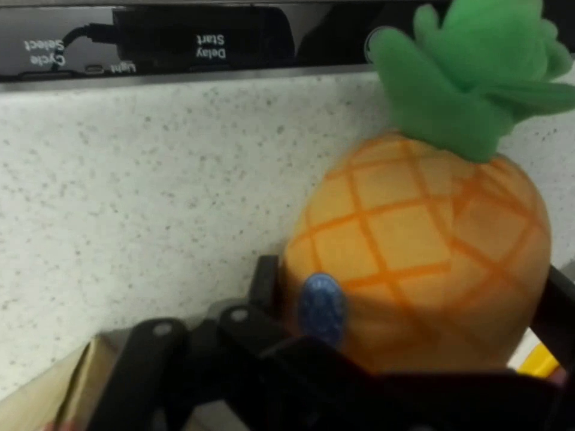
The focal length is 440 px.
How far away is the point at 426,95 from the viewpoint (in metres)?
0.134

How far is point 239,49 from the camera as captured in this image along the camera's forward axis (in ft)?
0.651

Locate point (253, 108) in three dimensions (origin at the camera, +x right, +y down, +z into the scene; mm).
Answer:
(-12, -38, 158)

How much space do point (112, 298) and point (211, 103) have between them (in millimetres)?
85

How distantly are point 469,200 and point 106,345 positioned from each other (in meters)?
0.146

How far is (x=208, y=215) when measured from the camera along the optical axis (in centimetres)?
17.0

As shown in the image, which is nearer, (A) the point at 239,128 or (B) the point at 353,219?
(B) the point at 353,219

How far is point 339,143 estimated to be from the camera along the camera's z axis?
0.562 ft

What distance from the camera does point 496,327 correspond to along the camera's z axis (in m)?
0.118

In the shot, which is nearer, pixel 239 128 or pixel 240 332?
pixel 240 332

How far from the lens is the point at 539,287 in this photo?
0.411 ft

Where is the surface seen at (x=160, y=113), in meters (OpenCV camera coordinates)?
(-0.043, -0.035, 0.152)

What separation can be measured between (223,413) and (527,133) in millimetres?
184

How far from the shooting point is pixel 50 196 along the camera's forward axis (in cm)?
15.4

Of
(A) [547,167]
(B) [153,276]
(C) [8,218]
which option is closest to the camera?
(C) [8,218]

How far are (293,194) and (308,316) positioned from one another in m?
0.058

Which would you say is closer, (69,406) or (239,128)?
(69,406)

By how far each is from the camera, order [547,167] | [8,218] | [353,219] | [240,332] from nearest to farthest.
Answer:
1. [240,332]
2. [353,219]
3. [8,218]
4. [547,167]

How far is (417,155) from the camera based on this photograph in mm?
135

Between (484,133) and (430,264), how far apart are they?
0.150 ft

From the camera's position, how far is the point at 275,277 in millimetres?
146

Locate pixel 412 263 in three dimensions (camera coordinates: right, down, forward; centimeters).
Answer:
(3.4, 1.3, 11.8)

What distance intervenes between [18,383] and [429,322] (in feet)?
0.531
